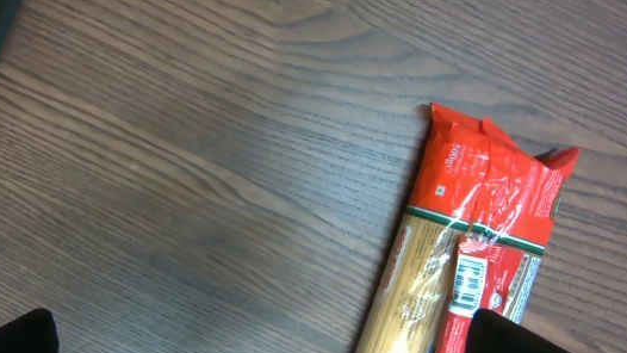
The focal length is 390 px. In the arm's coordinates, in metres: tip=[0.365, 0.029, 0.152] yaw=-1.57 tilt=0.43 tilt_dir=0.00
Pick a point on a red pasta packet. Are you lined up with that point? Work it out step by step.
Red pasta packet: at (469, 253)
Spot straight below the gripper: (254, 240)
Error right in the picture ≈ 0.119 m
Error up in the picture ≈ 0.000 m
Picture right, in the arm's axes = (cos(yaw), sin(yaw)) = (cos(-1.57), sin(-1.57)) = (0.001, -1.000)
Picture up, in the arm's axes = (-sin(yaw), cos(yaw)) = (1.000, 0.001)
Move = error right × picture right + error up × picture up = 0.119 × (0.001, -1.000) + 0.000 × (1.000, 0.001) = (0.000, -0.119) m
Goal = tip + move = (0.365, 0.029) + (0.000, -0.119) = (0.365, -0.090) m
Length of the move = √(0.000² + (-0.119)²) = 0.119 m
Lined up (within 0.02 m)? 0.119 ≥ 0.02, so no
